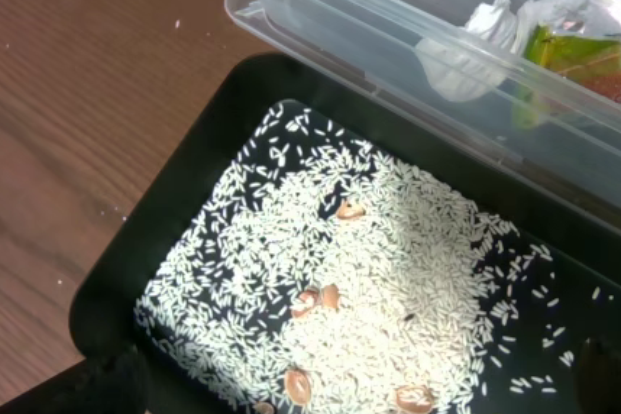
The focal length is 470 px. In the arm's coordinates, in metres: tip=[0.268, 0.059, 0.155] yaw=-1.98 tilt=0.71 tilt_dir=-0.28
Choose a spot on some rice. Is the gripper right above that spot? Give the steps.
Rice: pixel (382, 285)
Where the gripper would land: (388, 337)
Offset right in the image ≈ -0.003 m
Offset up in the image ≈ 0.027 m
Image right, in the arm's axes = (cos(yaw), sin(yaw)) = (cos(-1.98), sin(-1.98)) = (-0.398, -0.917)
Image up, in the arm's axes = (-sin(yaw), cos(yaw)) = (0.917, -0.398)
Move = offset right × image right + offset up × image up = -0.003 × (-0.398, -0.917) + 0.027 × (0.917, -0.398) = (0.026, -0.008) m
Target = tip + move = (0.268, 0.059) + (0.026, -0.008) = (0.294, 0.051) m
Length of the move = √(0.026² + (-0.008)²) = 0.027 m
Lined up (within 0.02 m)? 0.027 ≥ 0.02, so no
